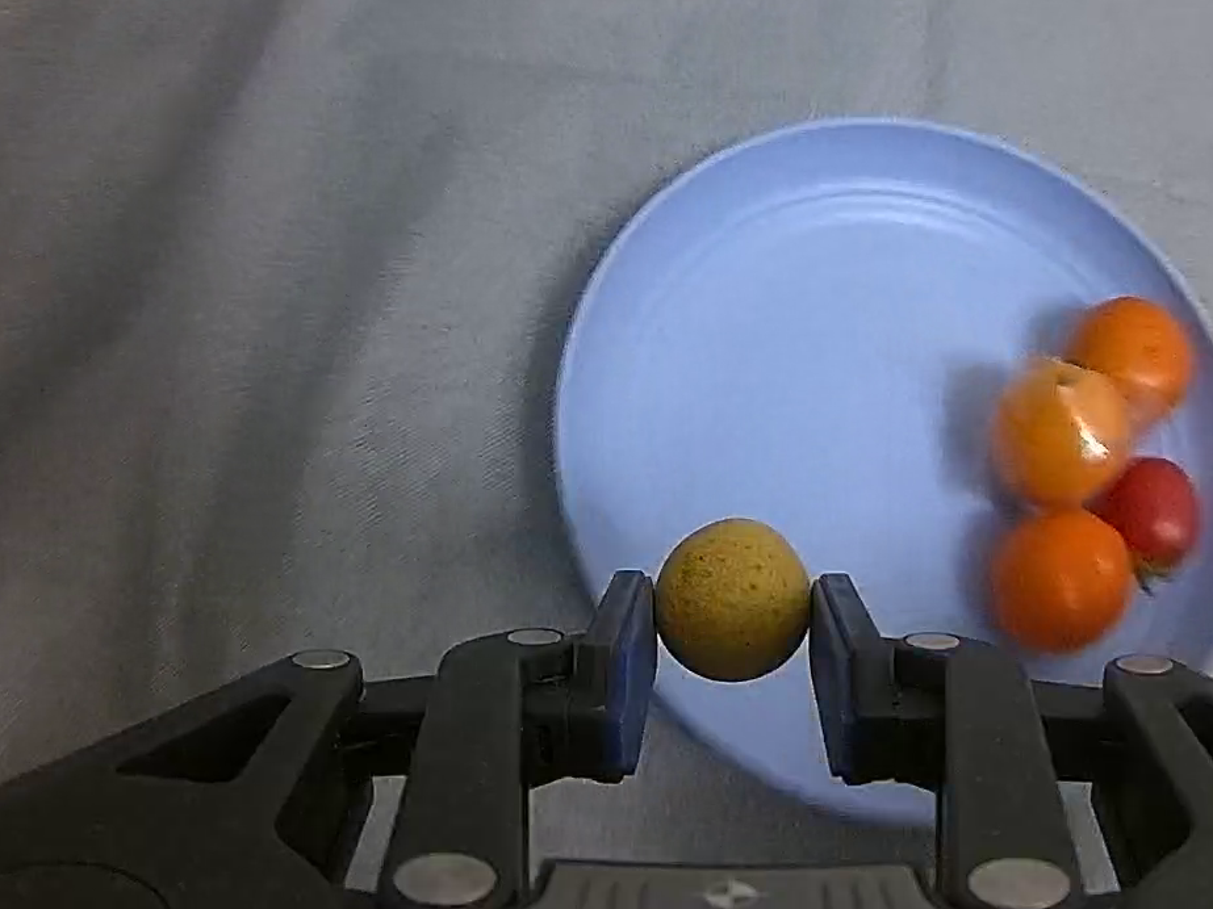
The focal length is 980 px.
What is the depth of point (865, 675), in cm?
10.3
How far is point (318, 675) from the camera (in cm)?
8.8
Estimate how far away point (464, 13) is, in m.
0.313
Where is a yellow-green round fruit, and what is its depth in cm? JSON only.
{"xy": [731, 599], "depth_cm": 12.7}
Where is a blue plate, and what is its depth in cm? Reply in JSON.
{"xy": [768, 323], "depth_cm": 27.2}
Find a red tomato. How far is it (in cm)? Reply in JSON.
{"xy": [1158, 510], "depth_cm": 24.7}
